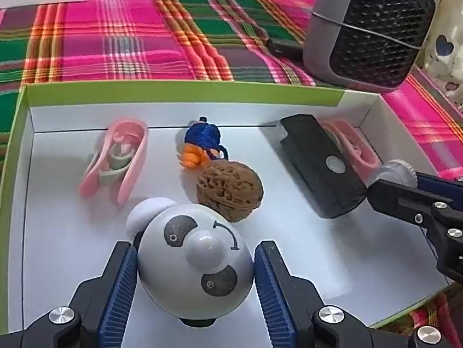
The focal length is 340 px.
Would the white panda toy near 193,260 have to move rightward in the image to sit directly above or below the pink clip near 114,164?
no
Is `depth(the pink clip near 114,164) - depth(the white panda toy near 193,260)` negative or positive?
positive
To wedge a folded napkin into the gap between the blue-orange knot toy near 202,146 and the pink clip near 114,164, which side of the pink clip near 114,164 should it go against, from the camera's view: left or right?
right
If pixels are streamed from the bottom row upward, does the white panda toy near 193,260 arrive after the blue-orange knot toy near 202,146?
no
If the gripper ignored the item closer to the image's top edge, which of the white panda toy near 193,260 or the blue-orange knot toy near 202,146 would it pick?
the white panda toy
